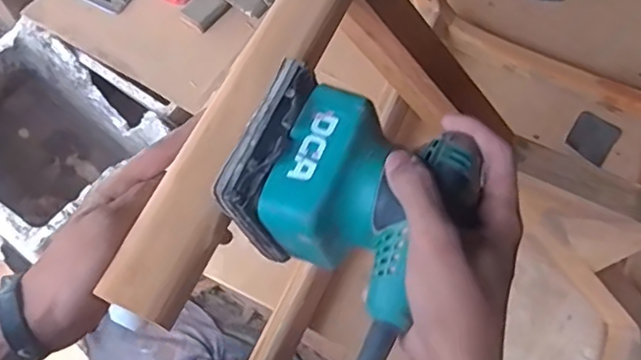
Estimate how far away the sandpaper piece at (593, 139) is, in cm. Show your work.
Endpoints: (572, 125), (612, 149)
Real size: about 8.1 cm
Apparent size = sqrt((612 - 572)^2 + (149 - 125)^2) = 47 px
Focal length: about 570 px
Distance = focal length * real size / apparent size = 570 * 8.1 / 47 = 98.2 cm
